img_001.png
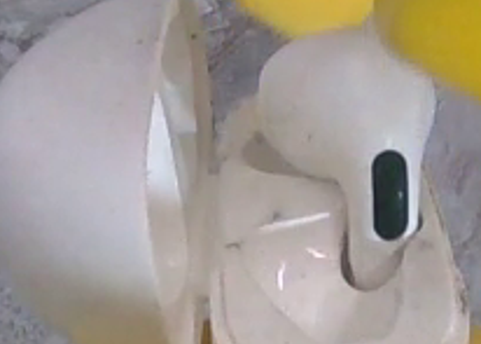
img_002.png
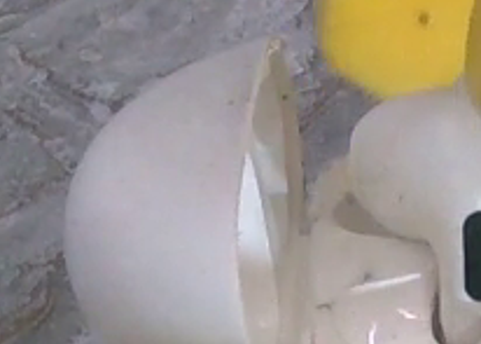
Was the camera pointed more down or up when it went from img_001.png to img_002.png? Up
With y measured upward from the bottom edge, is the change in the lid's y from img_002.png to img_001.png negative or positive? Positive
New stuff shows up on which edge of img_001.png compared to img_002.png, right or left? Right
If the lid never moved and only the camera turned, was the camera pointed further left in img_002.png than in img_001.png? Yes
